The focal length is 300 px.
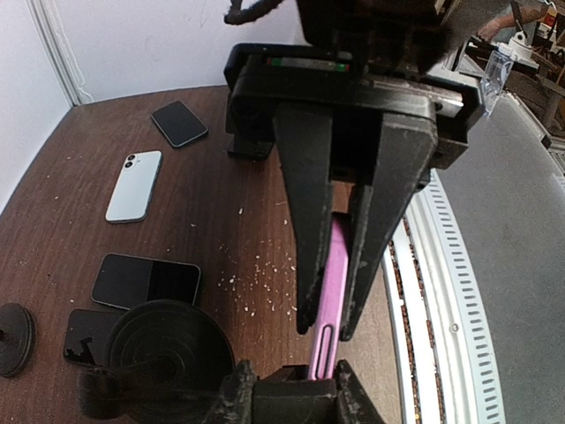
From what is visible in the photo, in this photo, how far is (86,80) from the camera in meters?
0.63

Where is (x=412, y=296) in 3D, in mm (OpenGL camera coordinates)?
(149, -91, -334)

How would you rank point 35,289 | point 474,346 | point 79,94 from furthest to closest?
point 79,94, point 35,289, point 474,346

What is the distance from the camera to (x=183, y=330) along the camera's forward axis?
0.21 m

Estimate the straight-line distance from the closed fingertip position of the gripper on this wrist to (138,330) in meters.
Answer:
0.16

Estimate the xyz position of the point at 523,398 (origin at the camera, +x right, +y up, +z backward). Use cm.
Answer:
(28.3, -21.6, -24.0)

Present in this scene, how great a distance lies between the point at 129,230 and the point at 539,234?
0.65m

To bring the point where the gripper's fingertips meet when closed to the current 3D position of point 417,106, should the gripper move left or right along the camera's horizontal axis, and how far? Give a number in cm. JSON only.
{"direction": "right", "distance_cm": 4.0}

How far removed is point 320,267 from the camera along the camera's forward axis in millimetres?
95

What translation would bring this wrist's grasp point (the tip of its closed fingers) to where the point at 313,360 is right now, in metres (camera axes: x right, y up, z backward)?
(0.006, 0.010, 0.009)

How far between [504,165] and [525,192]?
70 mm

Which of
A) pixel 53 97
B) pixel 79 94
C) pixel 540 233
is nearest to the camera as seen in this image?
pixel 540 233

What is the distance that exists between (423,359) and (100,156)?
2.033 ft

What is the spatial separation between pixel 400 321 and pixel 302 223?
0.28m

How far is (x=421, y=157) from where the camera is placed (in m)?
0.09

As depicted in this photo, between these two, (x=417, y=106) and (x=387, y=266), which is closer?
(x=417, y=106)

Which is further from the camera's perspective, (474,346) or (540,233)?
(540,233)

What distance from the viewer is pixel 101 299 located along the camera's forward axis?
0.32 m

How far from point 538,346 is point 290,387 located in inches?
15.93

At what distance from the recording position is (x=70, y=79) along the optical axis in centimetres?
59.9

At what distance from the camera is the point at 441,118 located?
4.10 inches

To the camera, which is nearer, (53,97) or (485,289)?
(485,289)

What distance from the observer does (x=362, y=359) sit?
0.29 m

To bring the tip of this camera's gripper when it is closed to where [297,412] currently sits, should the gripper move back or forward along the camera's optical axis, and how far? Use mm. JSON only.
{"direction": "back", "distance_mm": 24}

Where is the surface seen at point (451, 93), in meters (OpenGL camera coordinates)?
(0.060, 0.048, -0.093)

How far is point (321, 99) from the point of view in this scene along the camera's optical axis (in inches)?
3.49

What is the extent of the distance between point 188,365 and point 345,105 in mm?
205
